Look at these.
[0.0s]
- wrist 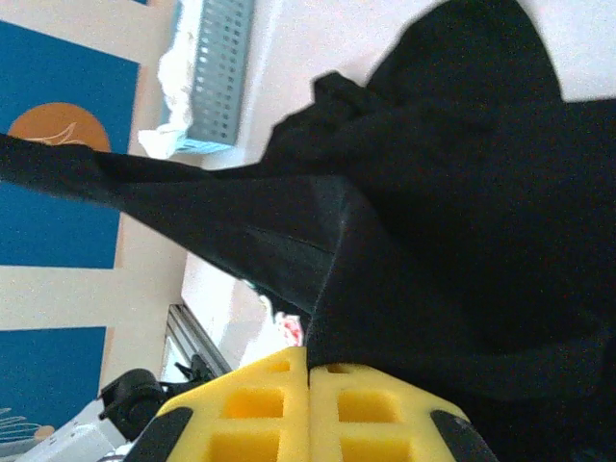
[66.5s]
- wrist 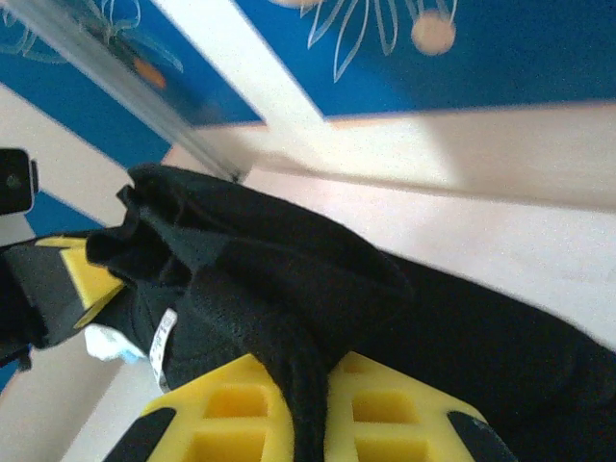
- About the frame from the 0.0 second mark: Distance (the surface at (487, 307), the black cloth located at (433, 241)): 5.0 cm.
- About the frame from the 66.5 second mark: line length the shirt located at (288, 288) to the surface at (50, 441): 87.2 cm.
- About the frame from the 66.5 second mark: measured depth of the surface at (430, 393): 6.9 cm.
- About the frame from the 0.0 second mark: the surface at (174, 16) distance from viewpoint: 72.7 cm.
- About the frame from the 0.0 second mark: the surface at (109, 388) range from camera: 52.3 cm.
